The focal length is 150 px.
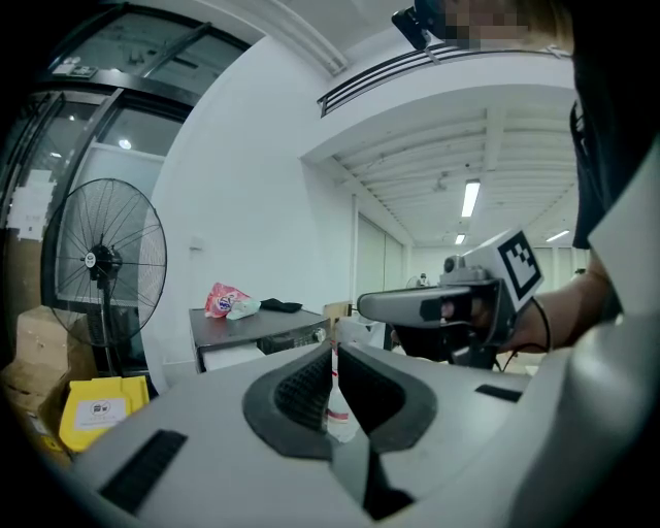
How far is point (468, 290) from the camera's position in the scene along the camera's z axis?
11.0cm

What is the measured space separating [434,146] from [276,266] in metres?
2.290

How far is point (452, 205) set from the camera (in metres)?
2.640

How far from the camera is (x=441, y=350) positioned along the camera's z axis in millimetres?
135

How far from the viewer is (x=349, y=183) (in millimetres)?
2296

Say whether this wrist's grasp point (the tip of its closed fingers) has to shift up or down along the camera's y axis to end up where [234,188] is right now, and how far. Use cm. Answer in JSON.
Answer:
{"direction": "up", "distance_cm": 68.2}

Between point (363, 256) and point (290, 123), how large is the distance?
2488 mm

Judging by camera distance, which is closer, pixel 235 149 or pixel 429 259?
pixel 235 149

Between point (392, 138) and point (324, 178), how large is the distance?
0.999 m

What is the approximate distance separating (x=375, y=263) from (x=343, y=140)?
2.683m

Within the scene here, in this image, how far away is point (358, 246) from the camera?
288.5cm

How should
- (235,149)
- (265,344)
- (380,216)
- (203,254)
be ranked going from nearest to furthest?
(265,344), (203,254), (235,149), (380,216)

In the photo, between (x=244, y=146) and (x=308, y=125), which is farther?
(x=308, y=125)

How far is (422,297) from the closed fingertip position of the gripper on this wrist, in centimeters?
6.9

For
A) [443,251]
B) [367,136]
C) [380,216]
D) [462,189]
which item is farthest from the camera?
[443,251]

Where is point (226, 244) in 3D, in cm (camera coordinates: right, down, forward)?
(-81.9, -15.0, 106.7)

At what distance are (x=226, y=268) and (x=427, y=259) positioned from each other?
539.4 centimetres

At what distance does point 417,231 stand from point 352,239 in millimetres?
2969

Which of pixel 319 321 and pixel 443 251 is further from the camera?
pixel 443 251

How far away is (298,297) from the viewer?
1.645m

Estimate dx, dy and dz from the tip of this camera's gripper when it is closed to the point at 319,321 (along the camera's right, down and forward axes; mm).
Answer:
(-70, 224, 618)

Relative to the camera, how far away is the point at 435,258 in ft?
14.974

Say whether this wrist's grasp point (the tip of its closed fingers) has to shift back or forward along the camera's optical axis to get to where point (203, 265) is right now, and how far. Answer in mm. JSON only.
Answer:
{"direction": "forward", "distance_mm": 827}

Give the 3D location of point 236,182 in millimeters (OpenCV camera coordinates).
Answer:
(-795, -688, 1091)

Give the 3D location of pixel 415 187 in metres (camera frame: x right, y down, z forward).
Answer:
(1.433, -1.335, 2.341)

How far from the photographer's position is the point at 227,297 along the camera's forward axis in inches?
25.52

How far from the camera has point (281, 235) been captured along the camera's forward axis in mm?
1466
